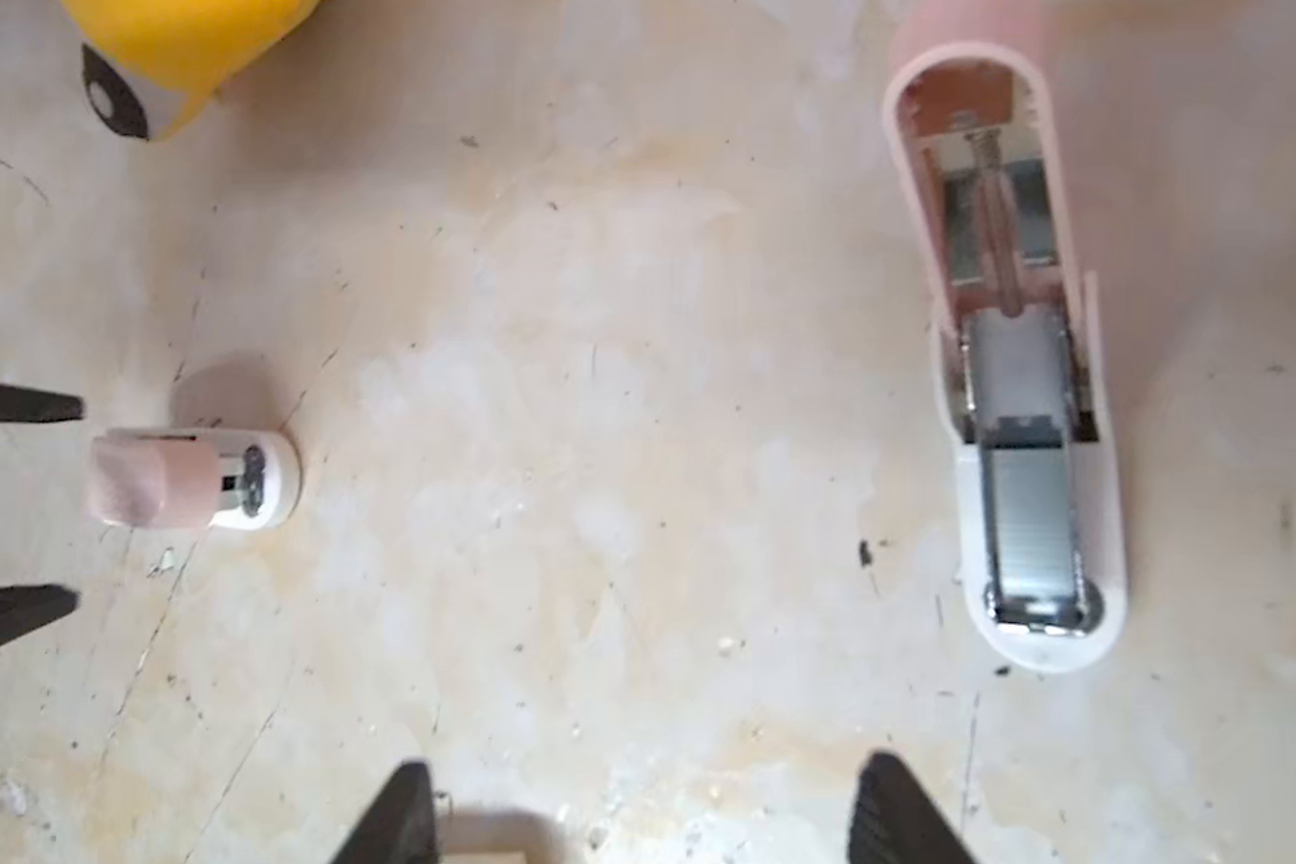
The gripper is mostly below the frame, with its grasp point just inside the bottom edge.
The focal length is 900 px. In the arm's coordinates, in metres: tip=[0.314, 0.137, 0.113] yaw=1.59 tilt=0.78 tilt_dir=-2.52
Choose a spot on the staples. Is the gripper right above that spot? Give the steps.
Staples: pixel (1030, 519)
Going straight down, the gripper lands at: (874, 646)
Offset right in the picture ~ 0.033 m
Offset up in the picture ~ 0.025 m
Picture right, in the arm's axes = (cos(yaw), sin(yaw)) = (cos(1.59), sin(1.59)) = (-0.019, 1.000)
Picture up, in the arm's axes = (-sin(yaw), cos(yaw)) = (-1.000, -0.019)
Move = offset right * picture right + offset up * picture up = 0.033 * (-0.019, 1.000) + 0.025 * (-1.000, -0.019) = (-0.026, 0.033) m
Goal = tip + move = (0.314, 0.137) + (-0.026, 0.033) = (0.288, 0.170) m
Length of the move = sqrt((-0.026)**2 + 0.033**2) = 0.042 m
Lined up (within 0.02 m)? 0.042 >= 0.02, so no
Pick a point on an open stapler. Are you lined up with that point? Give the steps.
Open stapler: pixel (1023, 359)
Going straight down, the gripper lands at: (874, 646)
Offset right in the picture ~ 0.034 m
Offset up in the picture ~ 0.051 m
Picture right, in the arm's axes = (cos(yaw), sin(yaw)) = (cos(1.59), sin(1.59)) = (-0.019, 1.000)
Picture up, in the arm's axes = (-sin(yaw), cos(yaw)) = (-1.000, -0.019)
Move = offset right * picture right + offset up * picture up = 0.034 * (-0.019, 1.000) + 0.051 * (-1.000, -0.019) = (-0.052, 0.033) m
Goal = tip + move = (0.314, 0.137) + (-0.052, 0.033) = (0.262, 0.170) m
Length of the move = sqrt((-0.052)**2 + 0.033**2) = 0.062 m
Lined up (within 0.02 m)? 0.062 >= 0.02, so no
